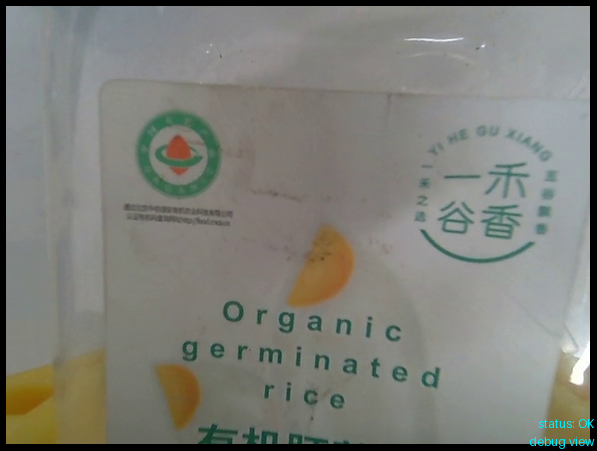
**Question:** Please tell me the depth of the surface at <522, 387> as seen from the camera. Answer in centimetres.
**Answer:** 6.5

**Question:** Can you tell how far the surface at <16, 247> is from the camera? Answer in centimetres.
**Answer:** 14.9

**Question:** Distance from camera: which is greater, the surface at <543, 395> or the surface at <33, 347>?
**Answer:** surface at <33, 347>

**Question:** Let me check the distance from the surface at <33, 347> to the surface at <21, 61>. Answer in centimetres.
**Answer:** 11.7

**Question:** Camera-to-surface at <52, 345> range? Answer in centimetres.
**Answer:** 14.8

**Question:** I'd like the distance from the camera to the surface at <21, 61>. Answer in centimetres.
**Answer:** 14.1

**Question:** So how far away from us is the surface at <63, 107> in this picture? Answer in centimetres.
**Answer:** 13.6

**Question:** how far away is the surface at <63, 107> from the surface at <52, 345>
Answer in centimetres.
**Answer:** 9.8

